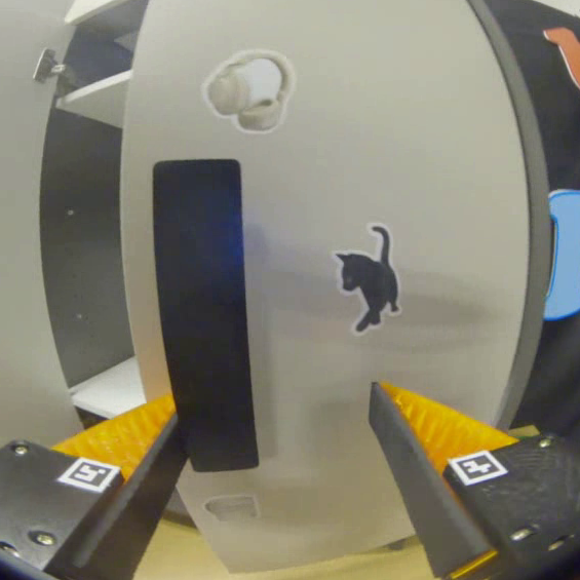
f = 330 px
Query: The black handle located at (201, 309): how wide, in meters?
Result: Looks like 0.03 meters.
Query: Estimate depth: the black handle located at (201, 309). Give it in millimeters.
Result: Approximately 109 millimeters.
